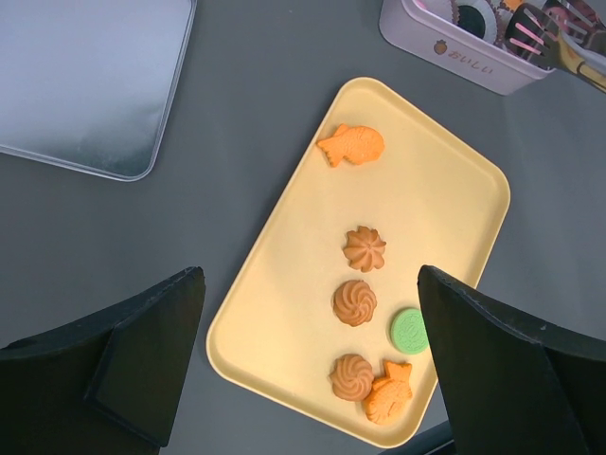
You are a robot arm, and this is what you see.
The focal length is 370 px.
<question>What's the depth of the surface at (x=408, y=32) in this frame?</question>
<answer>Approximately 358 millimeters.</answer>
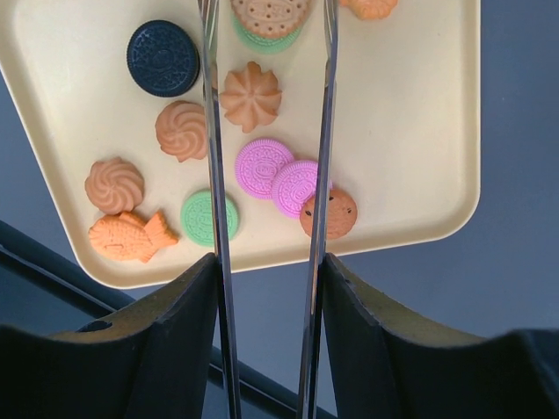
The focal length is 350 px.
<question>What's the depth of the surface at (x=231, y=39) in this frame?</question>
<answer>Approximately 225 millimeters.</answer>
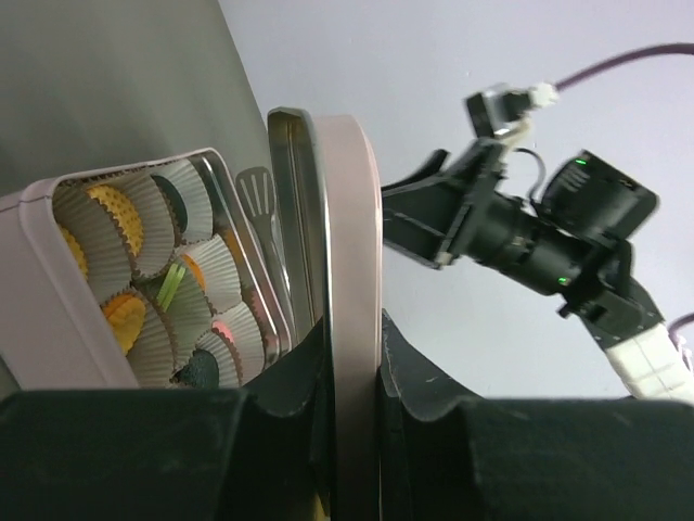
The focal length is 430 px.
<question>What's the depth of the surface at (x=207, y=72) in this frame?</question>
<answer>Approximately 488 millimeters.</answer>
